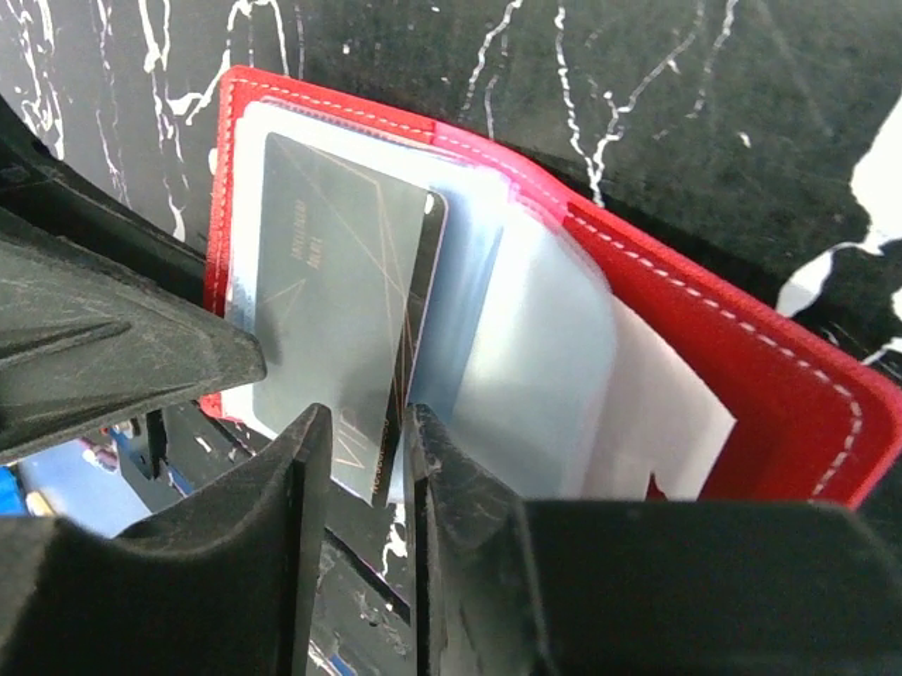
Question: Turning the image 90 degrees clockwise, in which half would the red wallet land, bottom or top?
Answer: bottom

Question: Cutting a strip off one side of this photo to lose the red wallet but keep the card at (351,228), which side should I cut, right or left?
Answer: right

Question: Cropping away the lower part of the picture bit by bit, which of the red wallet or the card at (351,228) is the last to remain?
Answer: the card

